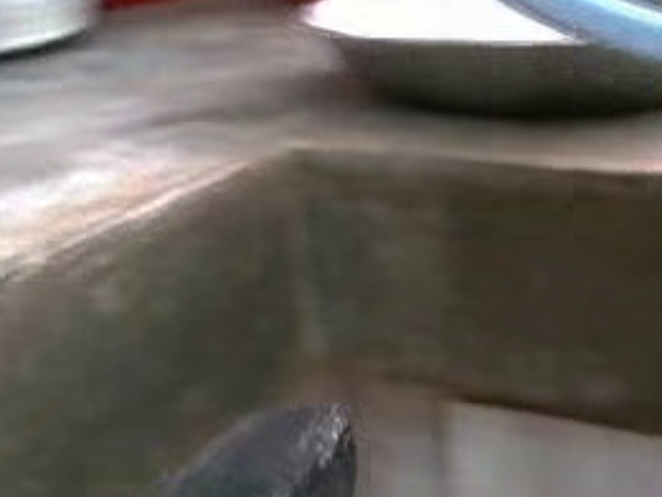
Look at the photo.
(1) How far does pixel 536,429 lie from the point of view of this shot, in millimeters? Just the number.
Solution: 340
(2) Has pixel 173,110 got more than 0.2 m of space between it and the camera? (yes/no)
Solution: Yes.
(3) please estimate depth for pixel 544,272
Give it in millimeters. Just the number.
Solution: 298
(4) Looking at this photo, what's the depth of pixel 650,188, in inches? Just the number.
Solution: 10.8
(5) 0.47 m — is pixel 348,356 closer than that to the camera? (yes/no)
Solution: Yes.
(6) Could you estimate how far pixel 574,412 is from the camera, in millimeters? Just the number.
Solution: 311
